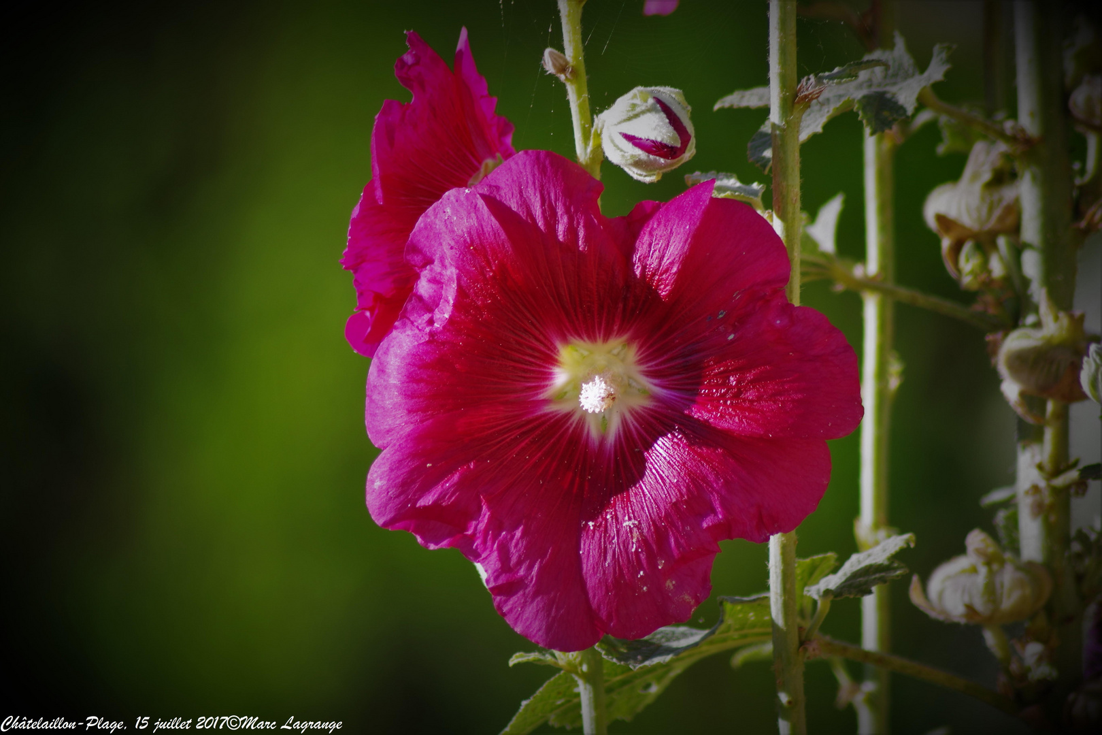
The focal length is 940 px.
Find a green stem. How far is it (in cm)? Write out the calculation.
Pixel: (910, 671)
Edge pixels: (809, 642), (1016, 706)
Size in the image = √((1016 - 809)² + (706 - 642)²) = 217 px
True size ≈ 4.5 cm
Distance = focal length · true size / size in the image = 940 · 4.5 / 217 = 19.5 cm
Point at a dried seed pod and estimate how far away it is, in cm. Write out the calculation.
Pixel: (983, 586)
Edge pixels: (910, 591), (1052, 581)
Size in the image = √((1052 - 910)² + (591 - 581)²) = 142 px
True size ≈ 3.1 cm
Distance = focal length · true size / size in the image = 940 · 3.1 / 142 = 20.5 cm
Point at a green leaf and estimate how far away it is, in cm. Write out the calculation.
Pixel: (869, 95)
Edge pixels: (749, 152), (948, 55)
Size in the image = √((948 - 749)² + (152 - 55)²) = 221 px
True size ≈ 4.2 cm
Distance = focal length · true size / size in the image = 940 · 4.2 / 221 = 17.9 cm
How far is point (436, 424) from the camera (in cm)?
15.7
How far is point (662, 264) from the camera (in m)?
0.153
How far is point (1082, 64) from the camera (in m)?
0.206
